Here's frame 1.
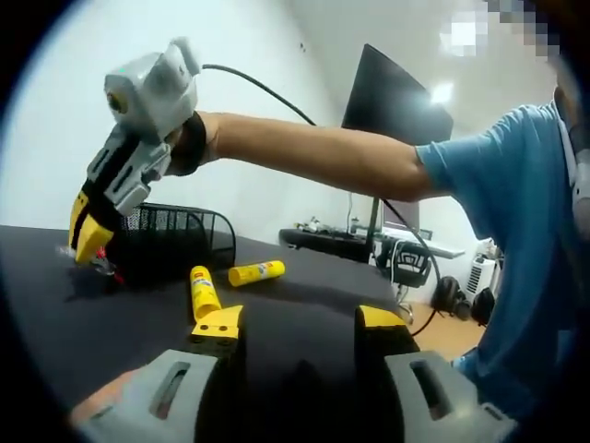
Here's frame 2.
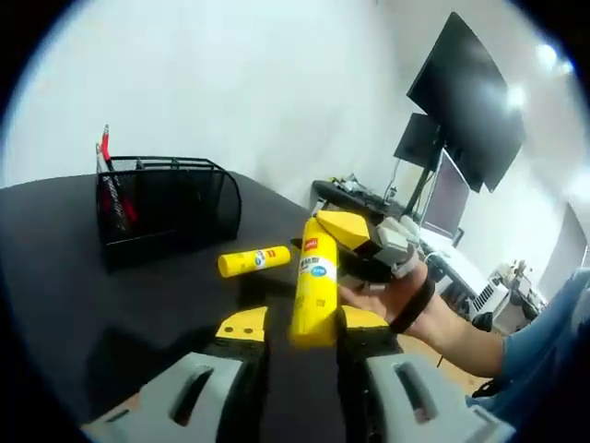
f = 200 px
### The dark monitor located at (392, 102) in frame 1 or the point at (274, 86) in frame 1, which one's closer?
the dark monitor located at (392, 102) in frame 1

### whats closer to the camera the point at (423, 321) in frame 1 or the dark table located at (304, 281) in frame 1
the dark table located at (304, 281) in frame 1

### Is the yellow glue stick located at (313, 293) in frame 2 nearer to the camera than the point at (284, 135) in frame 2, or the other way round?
the yellow glue stick located at (313, 293) in frame 2

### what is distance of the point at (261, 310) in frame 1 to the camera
around 218 mm

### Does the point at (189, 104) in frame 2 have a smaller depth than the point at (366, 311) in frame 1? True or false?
false

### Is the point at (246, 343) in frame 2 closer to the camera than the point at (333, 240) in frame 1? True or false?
true

